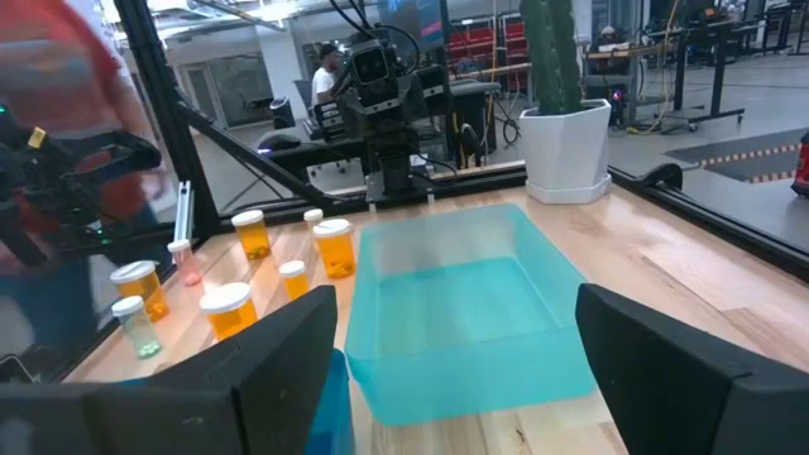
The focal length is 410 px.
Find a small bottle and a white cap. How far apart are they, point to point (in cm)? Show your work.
Small bottle: at (128, 309), depth ≈ 41.4 cm
White cap: at (229, 296), depth ≈ 38.3 cm
Difference across the image ≈ 11.8 cm
Depth difference = 41.4 - 38.3 = 3.1 cm
Distance = √(difference across the image² + depth difference²) = √(11.8² + 3.1²) = 12.2 cm
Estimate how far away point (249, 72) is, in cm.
444.7
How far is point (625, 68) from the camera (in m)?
4.192
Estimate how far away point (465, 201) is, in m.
0.740
